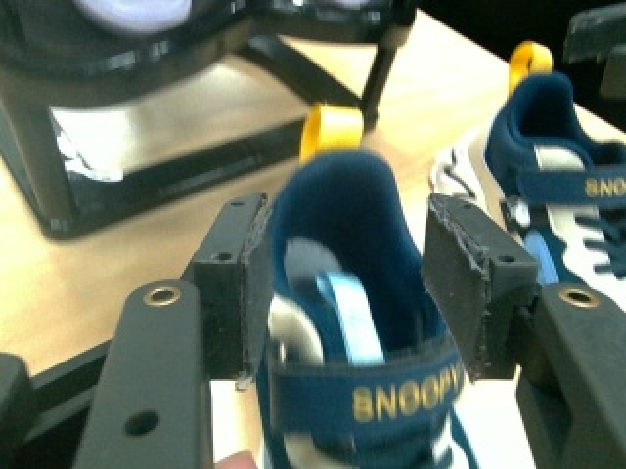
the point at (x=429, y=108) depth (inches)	16.5
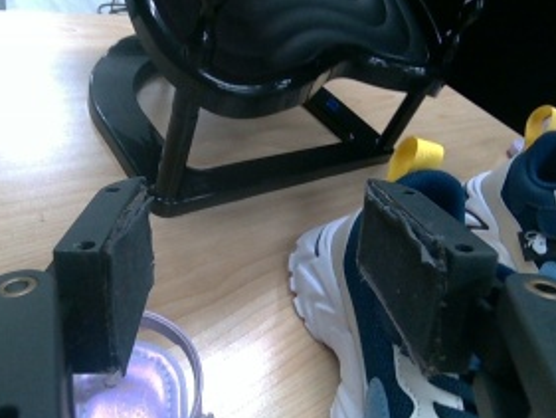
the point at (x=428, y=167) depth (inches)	9.6
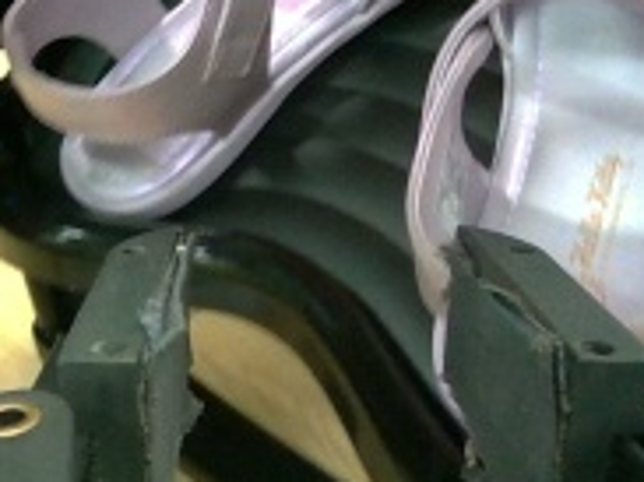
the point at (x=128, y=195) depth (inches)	8.4
